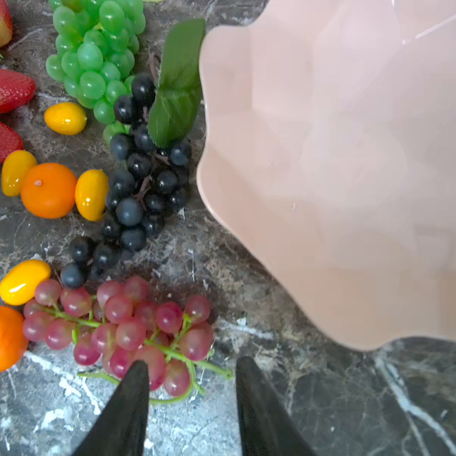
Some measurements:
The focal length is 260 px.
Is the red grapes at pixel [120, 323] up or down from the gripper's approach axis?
down
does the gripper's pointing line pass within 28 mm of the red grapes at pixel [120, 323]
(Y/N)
N
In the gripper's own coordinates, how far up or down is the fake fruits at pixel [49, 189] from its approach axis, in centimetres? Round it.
2 up
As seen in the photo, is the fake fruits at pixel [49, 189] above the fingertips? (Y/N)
Y
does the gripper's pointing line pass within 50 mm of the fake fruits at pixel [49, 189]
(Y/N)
N
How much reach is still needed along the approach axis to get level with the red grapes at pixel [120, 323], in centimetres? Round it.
6
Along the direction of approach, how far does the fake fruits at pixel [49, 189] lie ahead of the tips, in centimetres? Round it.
13
